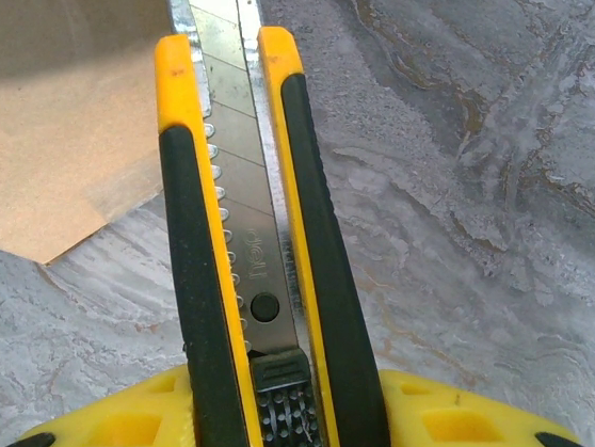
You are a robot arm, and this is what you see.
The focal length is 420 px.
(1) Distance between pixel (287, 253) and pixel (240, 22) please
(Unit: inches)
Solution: Approximately 1.9 inches
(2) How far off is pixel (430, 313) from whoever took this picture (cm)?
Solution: Approximately 23.9 centimeters
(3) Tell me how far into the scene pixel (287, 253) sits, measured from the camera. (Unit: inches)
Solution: Approximately 3.3 inches
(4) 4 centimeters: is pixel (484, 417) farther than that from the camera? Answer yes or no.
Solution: Yes
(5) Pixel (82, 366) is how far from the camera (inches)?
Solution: Approximately 8.3 inches
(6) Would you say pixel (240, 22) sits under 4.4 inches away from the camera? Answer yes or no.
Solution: Yes
